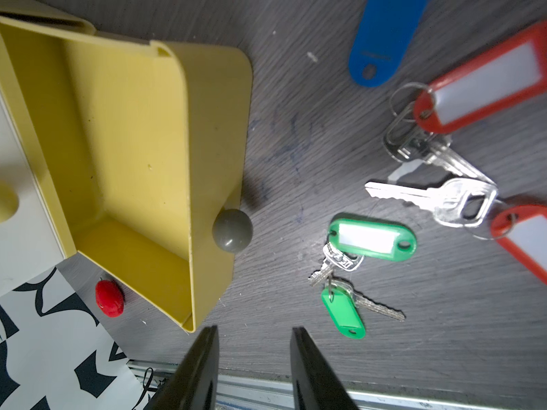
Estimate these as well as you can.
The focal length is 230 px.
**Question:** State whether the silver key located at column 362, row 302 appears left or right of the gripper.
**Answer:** right

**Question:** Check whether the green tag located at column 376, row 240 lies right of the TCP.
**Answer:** Yes.

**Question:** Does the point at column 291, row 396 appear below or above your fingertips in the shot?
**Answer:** Below.

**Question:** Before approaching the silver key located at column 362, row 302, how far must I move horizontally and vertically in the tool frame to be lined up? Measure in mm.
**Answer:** right by 74, down by 44

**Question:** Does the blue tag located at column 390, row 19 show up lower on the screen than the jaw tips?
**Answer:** No.

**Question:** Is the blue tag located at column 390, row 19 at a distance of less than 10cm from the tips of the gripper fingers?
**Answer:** No.

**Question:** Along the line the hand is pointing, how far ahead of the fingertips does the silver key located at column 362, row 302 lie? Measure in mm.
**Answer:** 58

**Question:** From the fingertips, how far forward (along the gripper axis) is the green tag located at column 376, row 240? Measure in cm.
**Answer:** 5.4

